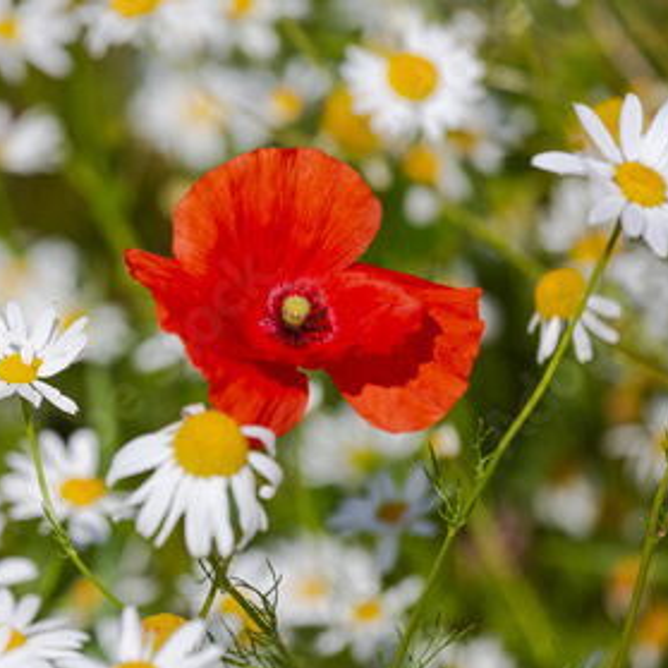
depth of the poppy petal near (274, 219)
I need it in mm.
Answer:
395 millimetres
Distance between the white daisy flower near (645, 175) and point (228, 257) please
I need it in mm.
Answer:
89 millimetres
The thin green stalk near (492, 468) is how far from the camera, in mm?
Answer:
369 millimetres
Checking: how far is the white daisy flower near (645, 175) from my camera right now, in mm?
Answer:
399 millimetres
